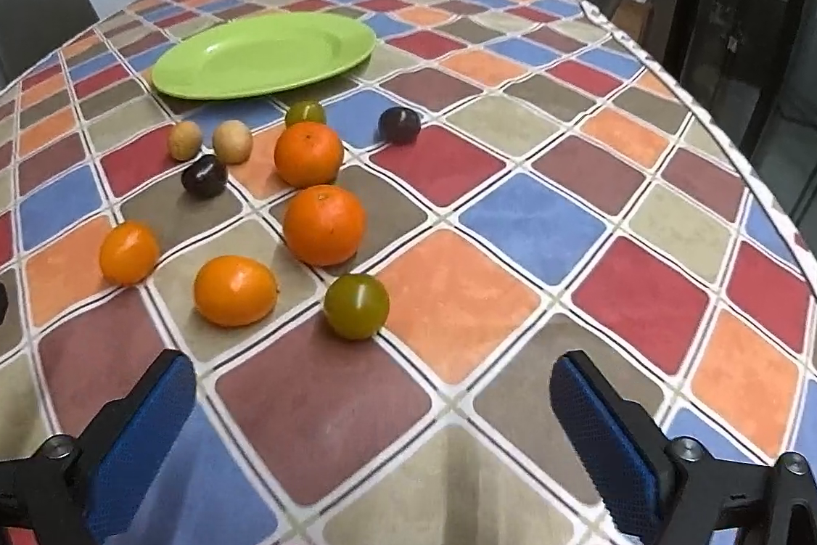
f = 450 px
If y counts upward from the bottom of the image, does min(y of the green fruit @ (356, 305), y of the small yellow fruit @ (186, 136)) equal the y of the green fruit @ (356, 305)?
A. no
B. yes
B. yes
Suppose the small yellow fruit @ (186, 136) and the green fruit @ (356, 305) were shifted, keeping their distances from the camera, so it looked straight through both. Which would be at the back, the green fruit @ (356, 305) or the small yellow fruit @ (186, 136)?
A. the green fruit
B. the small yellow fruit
B. the small yellow fruit
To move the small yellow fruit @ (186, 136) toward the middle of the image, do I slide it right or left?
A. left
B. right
B. right
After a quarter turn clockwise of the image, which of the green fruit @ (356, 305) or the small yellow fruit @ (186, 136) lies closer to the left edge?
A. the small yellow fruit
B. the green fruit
B. the green fruit
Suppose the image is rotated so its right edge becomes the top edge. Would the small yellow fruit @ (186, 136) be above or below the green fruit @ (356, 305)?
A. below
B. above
A. below
